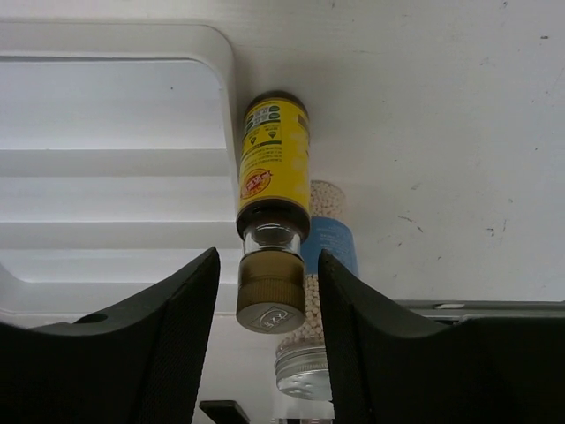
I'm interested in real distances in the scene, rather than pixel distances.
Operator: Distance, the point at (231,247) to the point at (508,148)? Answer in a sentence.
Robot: The direct distance between the point at (231,247) and the point at (508,148) works out to 0.246 meters.
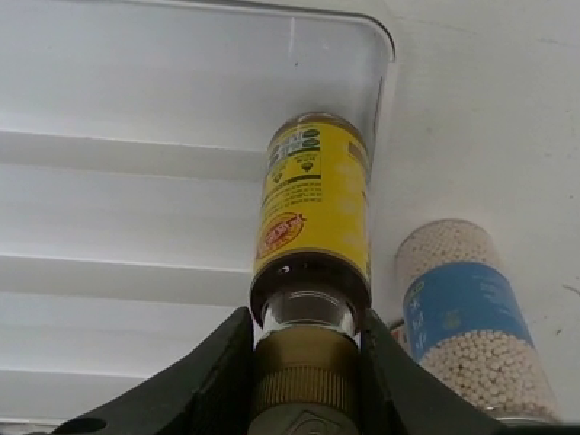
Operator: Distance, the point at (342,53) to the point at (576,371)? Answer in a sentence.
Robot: The direct distance between the point at (342,53) and the point at (576,371) works out to 0.281 meters.
